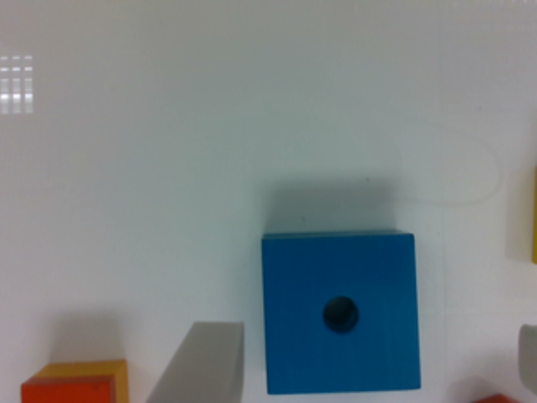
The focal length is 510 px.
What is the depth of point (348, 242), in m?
0.232
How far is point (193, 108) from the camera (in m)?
0.258
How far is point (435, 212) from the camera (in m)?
0.260
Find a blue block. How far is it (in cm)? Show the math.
Pixel: (354, 343)
Edge pixels: (266, 315), (417, 309)
Size in the image = √((417 - 266)² + (315 - 309)²) = 151 px
True size ≈ 6.8 cm
Depth = focal length · true size / size in the image = 510 · 6.8 / 151 = 23.0 cm
